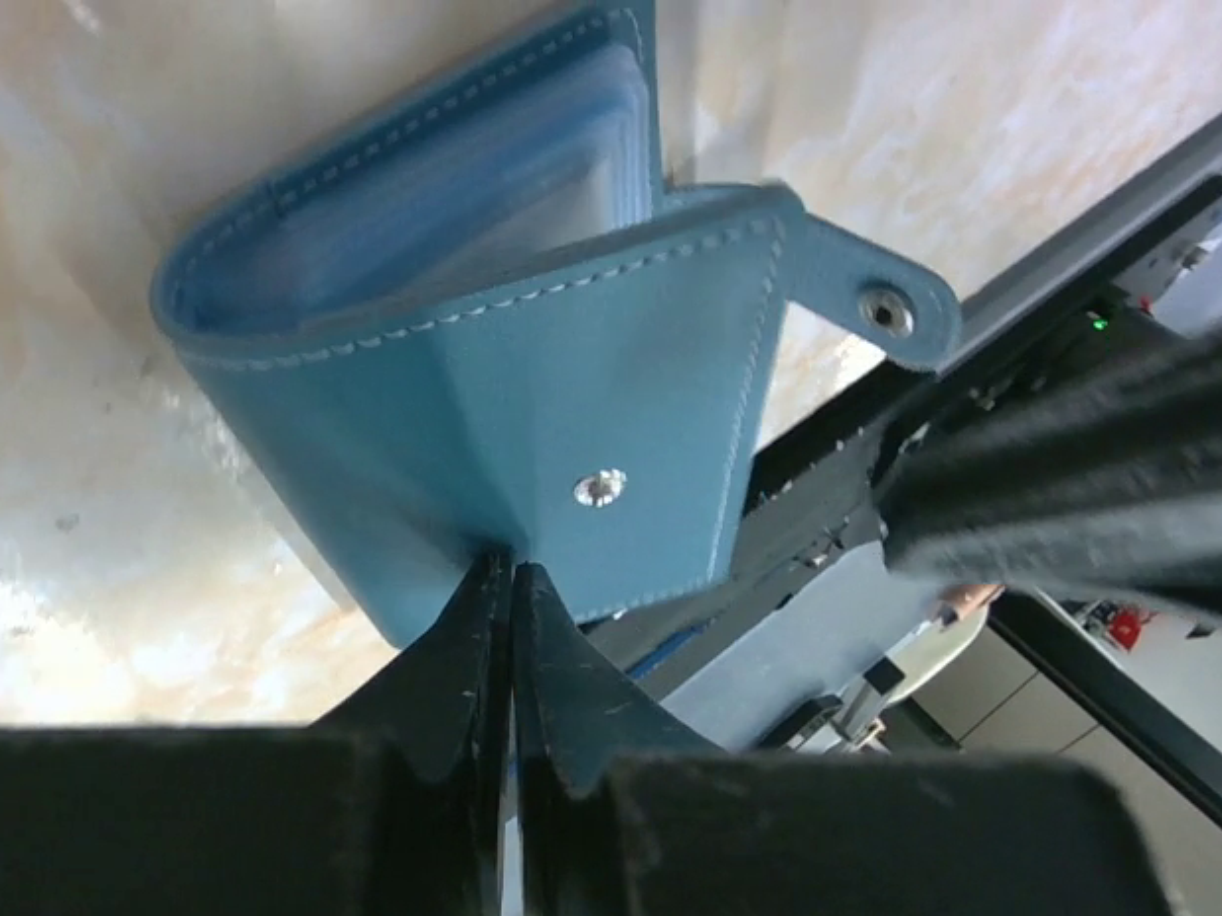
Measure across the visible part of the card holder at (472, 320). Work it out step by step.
True span ≈ 7.6 cm
Opposite edges: (297, 518), (761, 185)
Span in the image = √((761 − 297)² + (518 − 185)²) = 571 px
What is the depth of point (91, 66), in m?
0.08
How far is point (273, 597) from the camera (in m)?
0.17
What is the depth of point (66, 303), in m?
0.10
